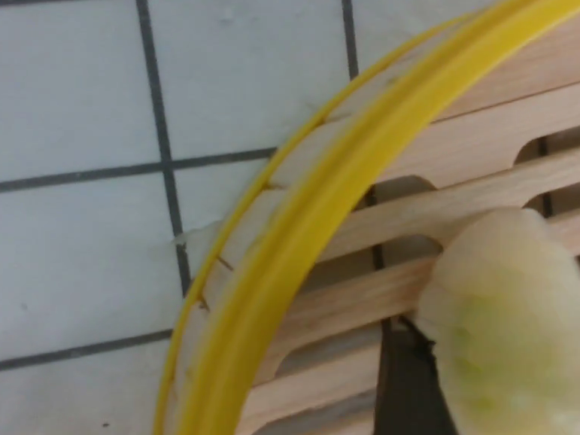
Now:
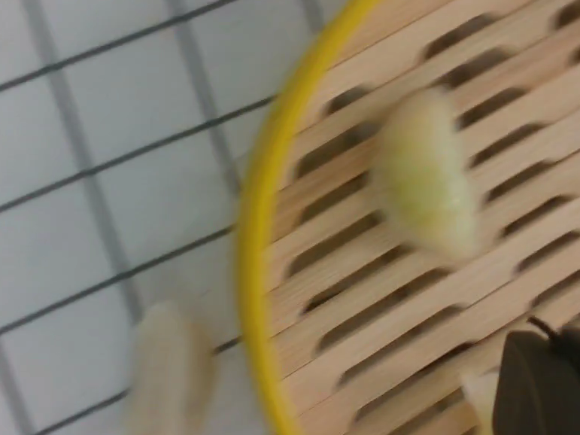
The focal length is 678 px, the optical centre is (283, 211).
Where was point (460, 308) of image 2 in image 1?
out of view
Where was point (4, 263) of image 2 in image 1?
out of view
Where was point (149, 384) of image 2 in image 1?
out of view
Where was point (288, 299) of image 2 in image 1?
out of view
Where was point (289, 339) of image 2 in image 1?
out of view
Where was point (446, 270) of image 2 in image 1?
out of view
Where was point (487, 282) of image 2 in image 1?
out of view
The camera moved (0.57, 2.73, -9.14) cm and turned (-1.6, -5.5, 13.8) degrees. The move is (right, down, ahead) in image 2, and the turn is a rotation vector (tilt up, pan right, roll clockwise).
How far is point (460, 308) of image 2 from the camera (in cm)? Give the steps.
Same point in image 1: out of view, so can't triangulate
Depth by eye ≈ 22.9 cm
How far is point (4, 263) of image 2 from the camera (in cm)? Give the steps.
Same point in image 1: out of view, so can't triangulate
Depth by eye ≈ 24.4 cm
